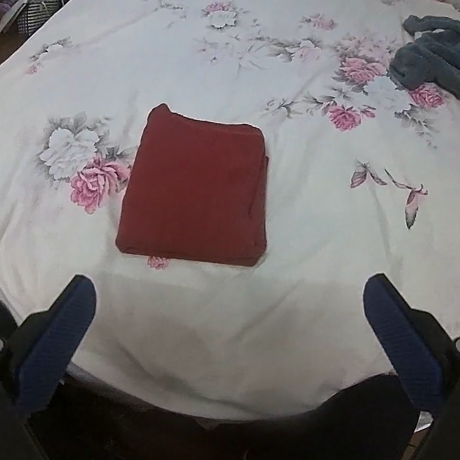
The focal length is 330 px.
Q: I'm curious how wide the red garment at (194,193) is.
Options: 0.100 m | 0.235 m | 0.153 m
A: 0.235 m
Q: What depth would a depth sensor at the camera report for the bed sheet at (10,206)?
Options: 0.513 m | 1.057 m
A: 0.513 m
